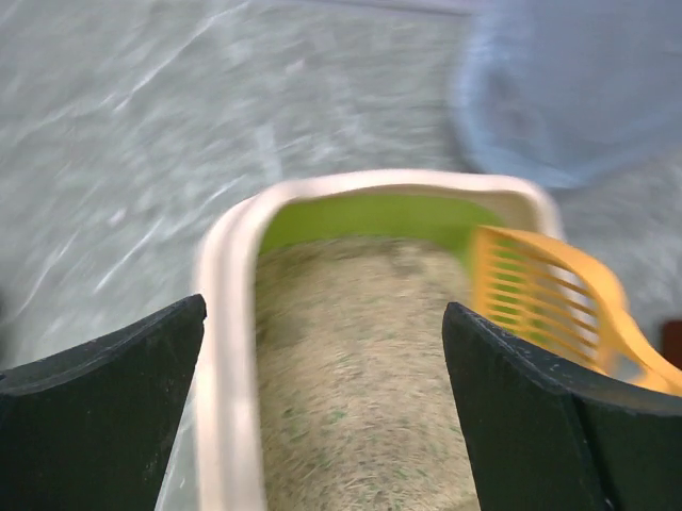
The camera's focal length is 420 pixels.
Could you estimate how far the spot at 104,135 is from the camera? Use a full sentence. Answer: The z-distance from the camera to the spot at 104,135 is 39.5 cm.
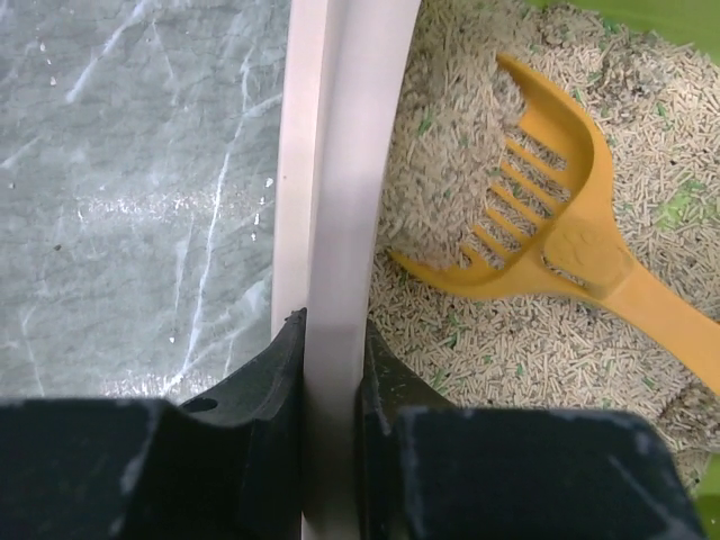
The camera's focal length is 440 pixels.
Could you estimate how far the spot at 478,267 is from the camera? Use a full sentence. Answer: The z-distance from the camera to the spot at 478,267 is 21.7 cm.
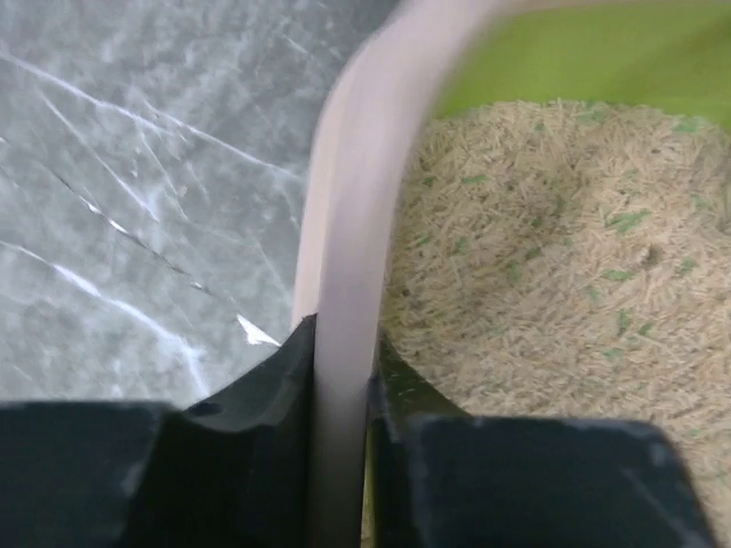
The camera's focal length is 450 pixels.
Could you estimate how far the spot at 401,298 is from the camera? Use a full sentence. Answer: The z-distance from the camera to the spot at 401,298 is 22.5 cm.
